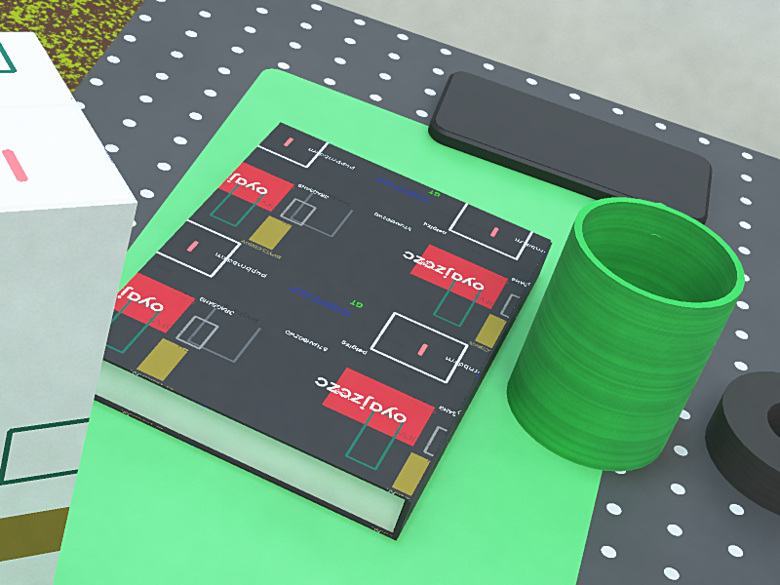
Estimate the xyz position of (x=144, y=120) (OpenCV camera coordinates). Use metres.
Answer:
(-0.112, -0.078, 0.758)

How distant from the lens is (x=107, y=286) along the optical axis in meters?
0.363

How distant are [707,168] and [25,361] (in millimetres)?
548

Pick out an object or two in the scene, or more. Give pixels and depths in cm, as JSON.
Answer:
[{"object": "mug", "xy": [621, 337], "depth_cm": 61.2}]

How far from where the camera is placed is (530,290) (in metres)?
0.729

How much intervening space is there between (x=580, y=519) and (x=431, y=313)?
4.06 inches

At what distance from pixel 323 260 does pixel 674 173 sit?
24.0 centimetres

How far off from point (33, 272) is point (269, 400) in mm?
252

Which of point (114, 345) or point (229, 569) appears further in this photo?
point (114, 345)

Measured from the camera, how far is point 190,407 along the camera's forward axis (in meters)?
0.590

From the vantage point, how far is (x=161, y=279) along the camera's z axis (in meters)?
0.635

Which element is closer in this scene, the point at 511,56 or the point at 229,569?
the point at 229,569

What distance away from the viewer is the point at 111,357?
59.1 centimetres

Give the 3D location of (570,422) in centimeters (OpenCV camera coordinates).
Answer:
(6.9, 5.0, 63.9)

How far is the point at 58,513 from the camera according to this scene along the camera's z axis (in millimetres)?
403

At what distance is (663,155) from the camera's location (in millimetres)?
849

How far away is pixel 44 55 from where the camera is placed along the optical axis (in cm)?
38.7

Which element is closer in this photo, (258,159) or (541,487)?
(541,487)
